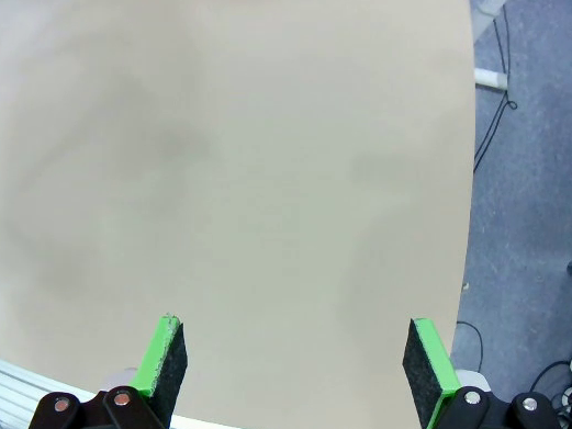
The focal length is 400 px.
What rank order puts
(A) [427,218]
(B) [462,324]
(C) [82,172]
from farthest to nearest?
(B) [462,324]
(C) [82,172]
(A) [427,218]

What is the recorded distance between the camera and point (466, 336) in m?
1.26

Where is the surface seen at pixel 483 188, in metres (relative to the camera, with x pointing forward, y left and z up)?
(1.273, -0.687, 0.095)

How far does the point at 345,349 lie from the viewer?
40.3cm

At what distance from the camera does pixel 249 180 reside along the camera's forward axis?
41.8 centimetres

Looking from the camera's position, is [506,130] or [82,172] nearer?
[82,172]

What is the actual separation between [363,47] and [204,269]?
0.30 meters

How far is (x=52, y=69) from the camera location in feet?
1.46

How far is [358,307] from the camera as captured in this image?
0.40m

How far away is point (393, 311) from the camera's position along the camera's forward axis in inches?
15.82

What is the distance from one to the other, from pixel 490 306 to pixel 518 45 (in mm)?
1004

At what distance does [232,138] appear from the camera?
0.42 m

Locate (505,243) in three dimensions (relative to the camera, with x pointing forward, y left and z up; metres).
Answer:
(1.257, -0.773, -0.096)

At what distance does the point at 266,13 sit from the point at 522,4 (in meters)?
1.46

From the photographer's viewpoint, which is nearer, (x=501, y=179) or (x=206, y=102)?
(x=206, y=102)

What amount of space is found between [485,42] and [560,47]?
369 mm

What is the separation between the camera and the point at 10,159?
1.450 ft

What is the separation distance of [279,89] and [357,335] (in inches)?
10.87

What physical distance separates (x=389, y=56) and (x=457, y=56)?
83 millimetres

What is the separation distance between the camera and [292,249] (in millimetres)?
412

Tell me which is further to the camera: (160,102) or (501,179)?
(501,179)

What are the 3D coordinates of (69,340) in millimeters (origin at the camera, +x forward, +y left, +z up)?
(424, 266, -154)

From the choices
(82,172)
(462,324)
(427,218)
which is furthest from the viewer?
(462,324)
